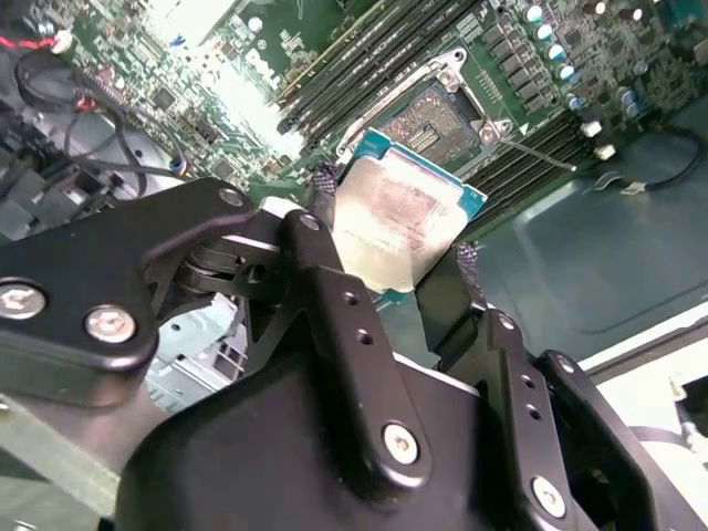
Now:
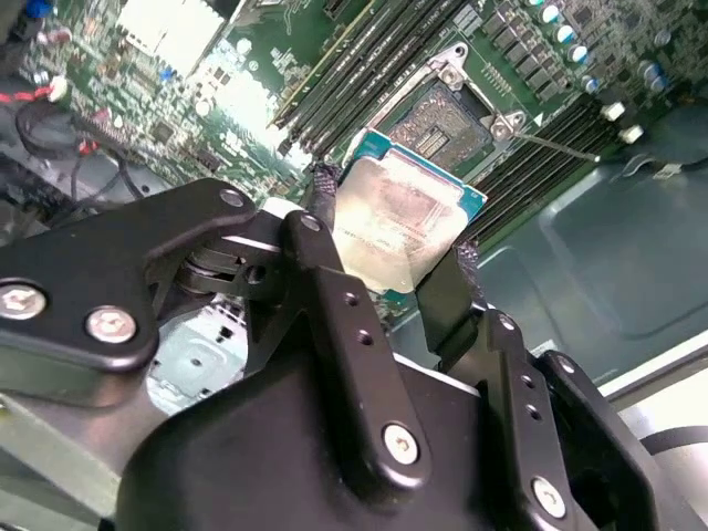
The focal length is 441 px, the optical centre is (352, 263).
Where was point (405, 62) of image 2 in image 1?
[407, 59]
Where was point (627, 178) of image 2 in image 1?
[598, 192]
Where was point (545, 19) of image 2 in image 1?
[540, 36]
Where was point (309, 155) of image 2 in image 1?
[306, 138]
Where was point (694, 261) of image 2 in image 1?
[648, 269]
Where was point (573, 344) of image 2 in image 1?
[536, 336]
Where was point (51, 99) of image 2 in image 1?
[54, 51]
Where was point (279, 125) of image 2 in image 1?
[281, 105]
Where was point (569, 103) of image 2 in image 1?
[553, 117]
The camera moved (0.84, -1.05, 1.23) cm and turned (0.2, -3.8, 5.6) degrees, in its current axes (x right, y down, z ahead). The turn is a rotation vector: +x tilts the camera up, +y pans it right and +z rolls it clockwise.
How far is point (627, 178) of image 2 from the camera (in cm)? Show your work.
Match in image 1: (598, 192)
Lens distortion: small
Corrected for the turn = (598, 192) rotated by (-0.2, 3.8, -5.6) degrees = (629, 165)
Parallax in y = 165 − 178 = -13 px
Pixels from centre = 165 − 263 = -98 px
Depth = (focal length × move down − pixels from centre × move ahead) ÷ parallax = (441 × (-1.05) − (-98) × 1.23) ÷ (-13) = (-463.05 − (-120.54)) ÷ (-13) = -342.51 ÷ (-13) = 26.3 cm
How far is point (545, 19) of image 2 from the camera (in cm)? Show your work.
Match in image 1: (540, 36)
Lens distortion: small
Corrected for the turn = (540, 36) rotated by (-0.2, 3.8, -5.6) degrees = (551, 12)
Parallax in y = 12 − 19 = -7 px, too small to triangulate
Depth by eye ≈ 23.2 cm
